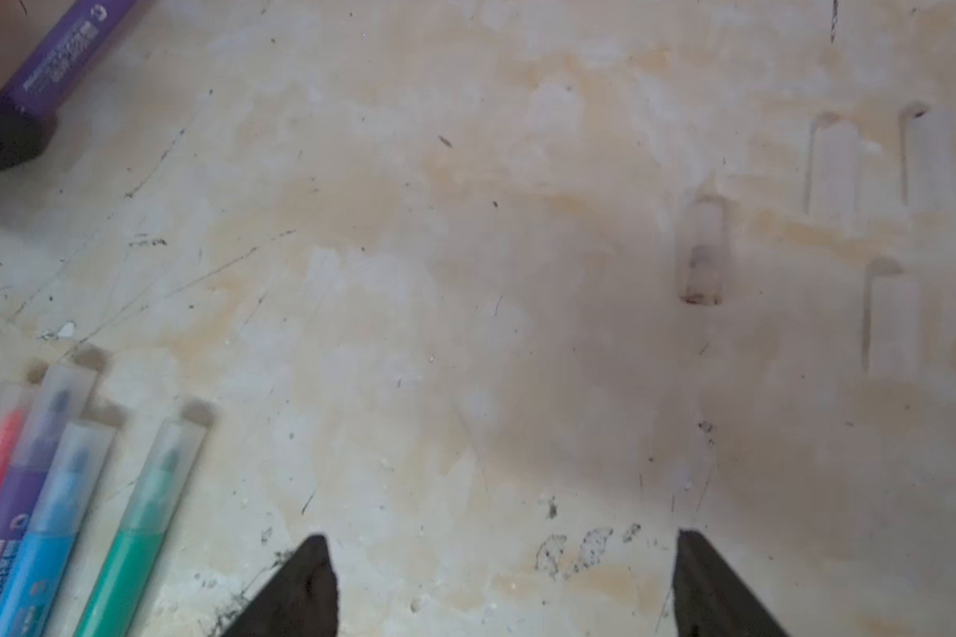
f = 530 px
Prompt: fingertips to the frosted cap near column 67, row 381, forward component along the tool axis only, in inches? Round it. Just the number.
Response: 4

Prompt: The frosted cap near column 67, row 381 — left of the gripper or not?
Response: yes

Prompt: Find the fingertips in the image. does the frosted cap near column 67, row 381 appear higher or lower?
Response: higher

